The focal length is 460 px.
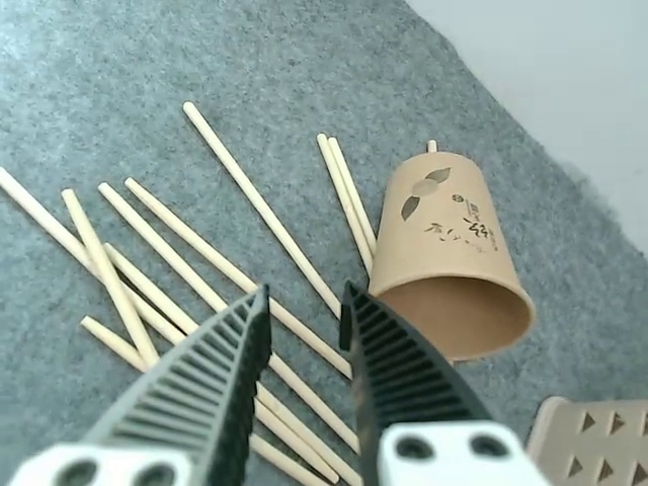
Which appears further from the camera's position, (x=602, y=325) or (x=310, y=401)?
(x=602, y=325)

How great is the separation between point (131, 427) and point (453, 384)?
6.1 centimetres

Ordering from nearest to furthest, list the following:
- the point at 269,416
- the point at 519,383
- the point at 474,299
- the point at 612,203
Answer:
1. the point at 269,416
2. the point at 474,299
3. the point at 519,383
4. the point at 612,203

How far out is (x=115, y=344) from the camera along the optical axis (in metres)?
0.177

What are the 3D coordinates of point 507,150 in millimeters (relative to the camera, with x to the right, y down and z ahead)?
(132, -67, 330)

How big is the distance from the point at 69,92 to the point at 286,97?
0.107 m

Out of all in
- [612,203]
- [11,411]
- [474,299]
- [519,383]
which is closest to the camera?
[11,411]

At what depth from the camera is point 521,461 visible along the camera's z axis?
0.239 ft

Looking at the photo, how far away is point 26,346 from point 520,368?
0.249m

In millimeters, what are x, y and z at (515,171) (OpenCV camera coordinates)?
(137, -52, 326)

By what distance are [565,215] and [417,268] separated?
0.213m

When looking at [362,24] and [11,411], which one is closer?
[11,411]

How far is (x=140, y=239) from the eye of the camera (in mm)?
197

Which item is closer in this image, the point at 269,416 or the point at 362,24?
the point at 269,416

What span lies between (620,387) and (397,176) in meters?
0.217

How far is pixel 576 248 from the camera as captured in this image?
0.330m

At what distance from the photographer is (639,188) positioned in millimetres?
335

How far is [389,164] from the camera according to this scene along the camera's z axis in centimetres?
27.6

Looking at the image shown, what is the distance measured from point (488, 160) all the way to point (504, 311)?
5.61 inches

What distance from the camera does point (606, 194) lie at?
34.9cm

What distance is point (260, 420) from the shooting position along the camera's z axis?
0.192 meters

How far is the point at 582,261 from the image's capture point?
0.328 metres

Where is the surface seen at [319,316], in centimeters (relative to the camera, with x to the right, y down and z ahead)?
(-0.2, 3.5, 22.2)
